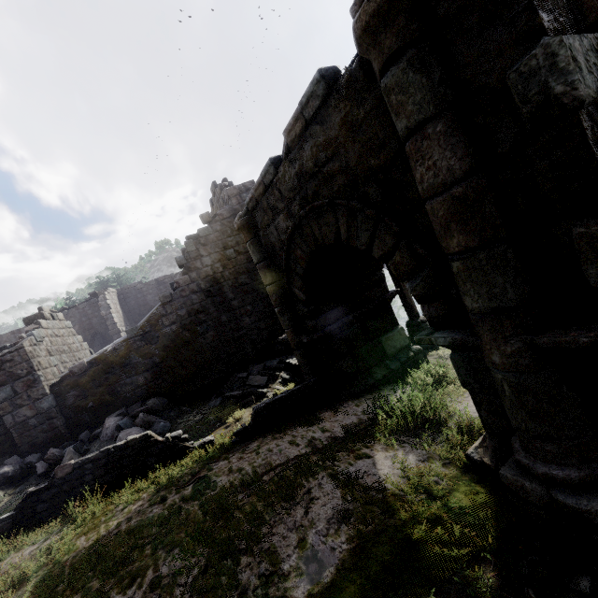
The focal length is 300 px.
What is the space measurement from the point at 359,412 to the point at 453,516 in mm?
3124

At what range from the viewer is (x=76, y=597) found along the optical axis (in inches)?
143

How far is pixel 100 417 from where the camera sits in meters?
10.6

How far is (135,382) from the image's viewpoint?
11.1m

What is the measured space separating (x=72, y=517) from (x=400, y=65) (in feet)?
26.8

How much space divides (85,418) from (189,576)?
9464mm

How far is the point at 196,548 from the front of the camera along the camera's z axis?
12.6 ft

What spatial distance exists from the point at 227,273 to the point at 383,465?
9.73m

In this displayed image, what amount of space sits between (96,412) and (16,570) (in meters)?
6.88

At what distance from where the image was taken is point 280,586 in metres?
3.06

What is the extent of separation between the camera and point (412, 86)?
107 inches

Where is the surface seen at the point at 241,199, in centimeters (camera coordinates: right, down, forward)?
(-240, -416, 1250)

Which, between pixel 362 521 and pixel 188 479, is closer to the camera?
pixel 362 521

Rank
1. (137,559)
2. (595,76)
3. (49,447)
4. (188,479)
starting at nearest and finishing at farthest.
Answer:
(595,76), (137,559), (188,479), (49,447)

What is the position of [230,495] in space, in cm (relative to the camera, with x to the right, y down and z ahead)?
(-109, 313, 476)

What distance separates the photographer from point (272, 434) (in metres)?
6.41

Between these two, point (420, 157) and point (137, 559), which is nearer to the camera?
point (420, 157)

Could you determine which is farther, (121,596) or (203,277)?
(203,277)

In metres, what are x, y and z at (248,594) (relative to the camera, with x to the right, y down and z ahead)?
(-0.52, 3.03, 3.06)

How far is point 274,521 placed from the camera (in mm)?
3914

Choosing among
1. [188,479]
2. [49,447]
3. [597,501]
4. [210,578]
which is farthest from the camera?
[49,447]

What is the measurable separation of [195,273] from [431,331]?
400 inches

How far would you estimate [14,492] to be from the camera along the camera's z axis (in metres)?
8.19
